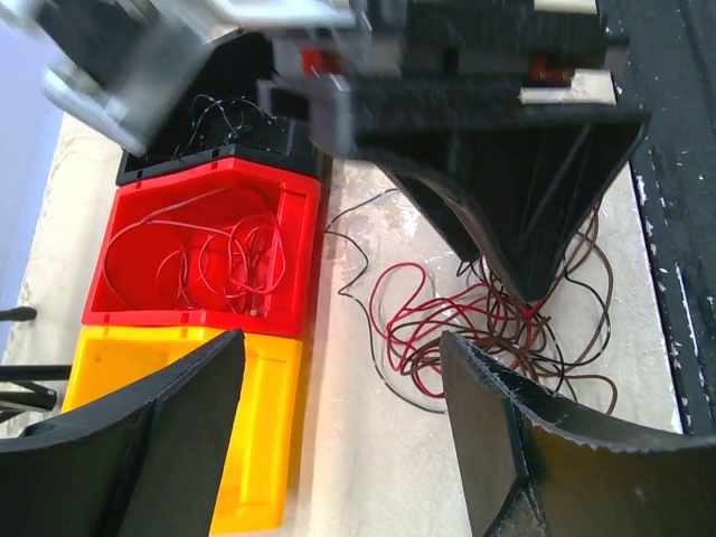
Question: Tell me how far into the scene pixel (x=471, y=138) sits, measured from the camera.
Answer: 11.9 centimetres from the camera.

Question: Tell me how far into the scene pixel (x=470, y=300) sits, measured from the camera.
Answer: 27.9 centimetres from the camera.

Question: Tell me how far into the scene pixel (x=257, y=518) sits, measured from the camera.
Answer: 26.6 centimetres from the camera.

